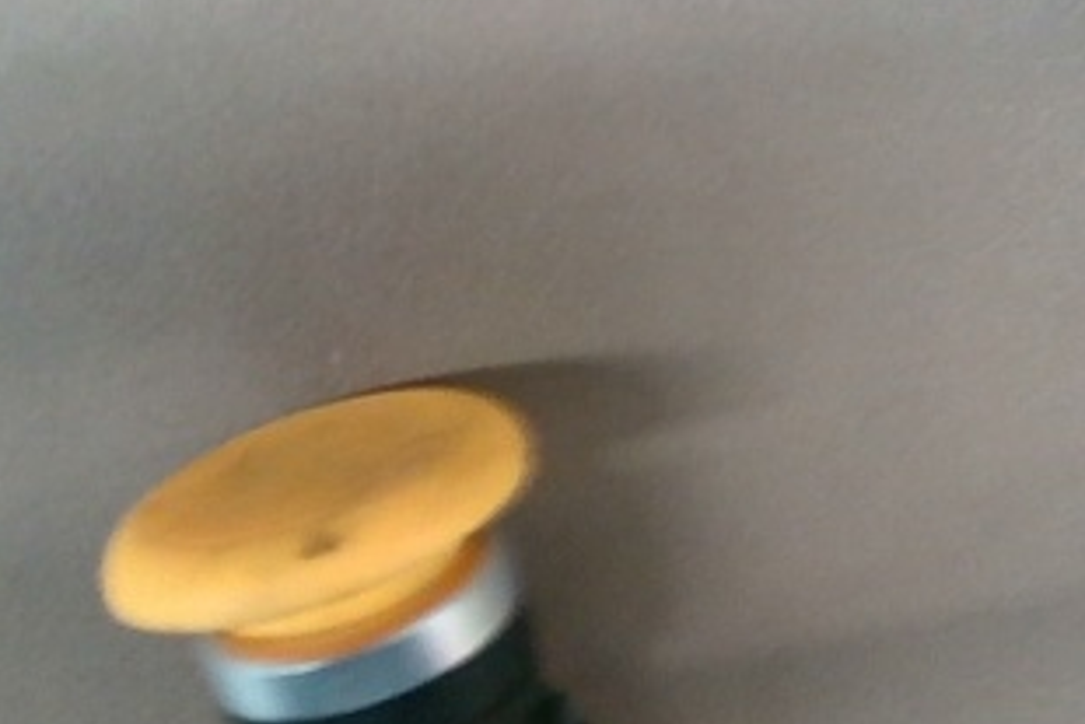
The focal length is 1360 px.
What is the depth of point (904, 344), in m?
0.134
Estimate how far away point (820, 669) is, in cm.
14.8
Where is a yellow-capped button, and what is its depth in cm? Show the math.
Location: (316, 508)
Endpoints: (106, 603), (538, 460)
Apparent size = √((538 - 106)² + (603 - 460)²) = 455 px
True size ≈ 3.9 cm
Distance = focal length · true size / apparent size = 1360 · 3.9 / 455 = 11.7 cm
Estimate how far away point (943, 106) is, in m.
0.126
